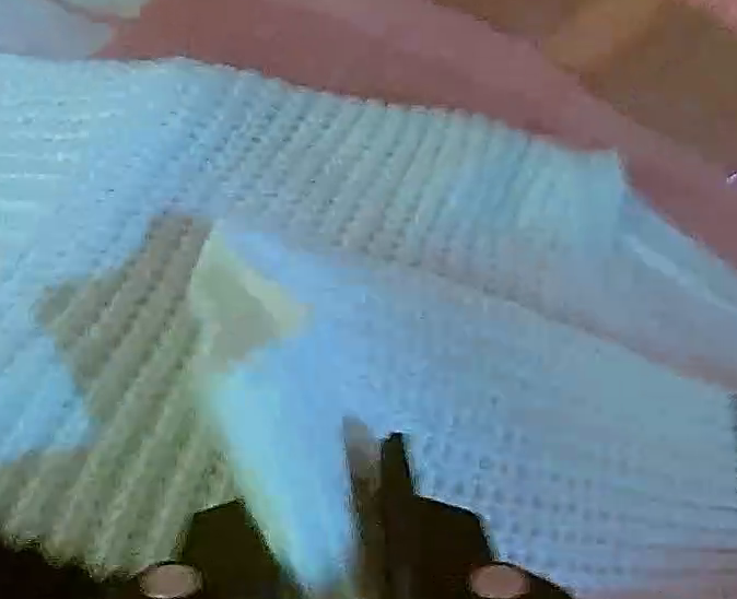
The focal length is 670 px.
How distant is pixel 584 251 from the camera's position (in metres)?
0.202

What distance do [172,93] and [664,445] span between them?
16.7 cm

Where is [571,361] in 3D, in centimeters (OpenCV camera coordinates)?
(5.3, 1.6, 17.2)

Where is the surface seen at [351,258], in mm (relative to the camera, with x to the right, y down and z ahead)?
(-4, -10, 161)

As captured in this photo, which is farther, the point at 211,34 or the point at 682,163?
the point at 682,163

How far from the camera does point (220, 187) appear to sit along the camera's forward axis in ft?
0.540

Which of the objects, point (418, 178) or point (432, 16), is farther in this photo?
point (432, 16)

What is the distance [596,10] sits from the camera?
29.2 cm

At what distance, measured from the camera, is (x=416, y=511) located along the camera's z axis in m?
0.104

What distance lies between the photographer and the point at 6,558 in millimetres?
99

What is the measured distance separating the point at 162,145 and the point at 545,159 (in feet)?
0.390

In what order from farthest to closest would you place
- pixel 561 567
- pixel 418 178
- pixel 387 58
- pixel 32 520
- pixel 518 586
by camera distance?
pixel 387 58 → pixel 418 178 → pixel 561 567 → pixel 32 520 → pixel 518 586

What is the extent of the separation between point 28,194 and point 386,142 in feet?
0.332

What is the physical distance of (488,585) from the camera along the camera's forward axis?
8.2 centimetres

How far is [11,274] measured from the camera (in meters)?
0.133

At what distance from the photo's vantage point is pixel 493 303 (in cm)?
17.1

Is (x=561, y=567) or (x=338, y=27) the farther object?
(x=338, y=27)

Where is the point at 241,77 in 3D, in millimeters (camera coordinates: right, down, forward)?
(-38, -67, 192)

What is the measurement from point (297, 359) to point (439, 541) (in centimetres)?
5.1

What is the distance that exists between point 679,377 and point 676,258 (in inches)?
2.43

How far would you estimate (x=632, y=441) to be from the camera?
163 millimetres

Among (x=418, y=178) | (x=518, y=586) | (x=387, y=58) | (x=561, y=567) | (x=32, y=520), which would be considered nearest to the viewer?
(x=518, y=586)

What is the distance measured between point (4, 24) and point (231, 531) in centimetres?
18.7
